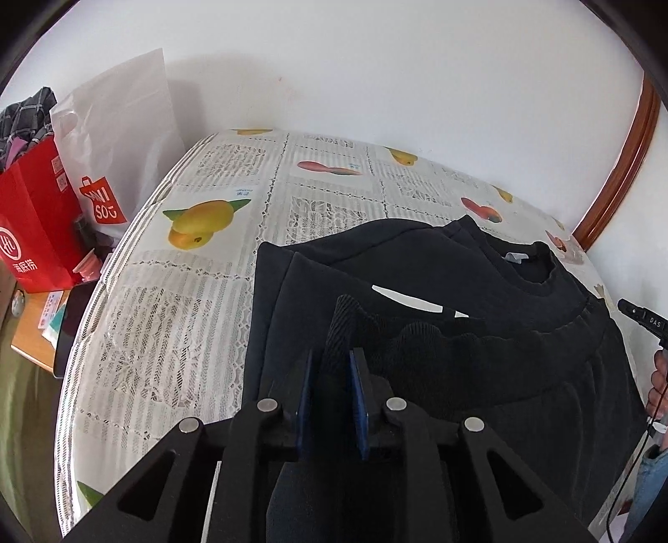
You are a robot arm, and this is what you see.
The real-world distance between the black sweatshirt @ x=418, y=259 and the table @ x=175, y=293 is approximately 18.5 cm.
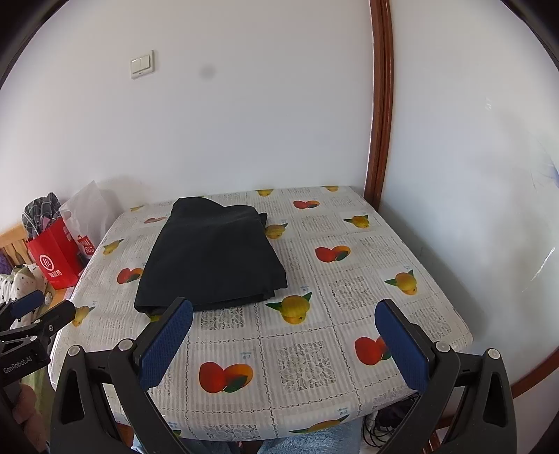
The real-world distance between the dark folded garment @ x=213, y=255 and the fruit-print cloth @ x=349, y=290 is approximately 27.3 cm.
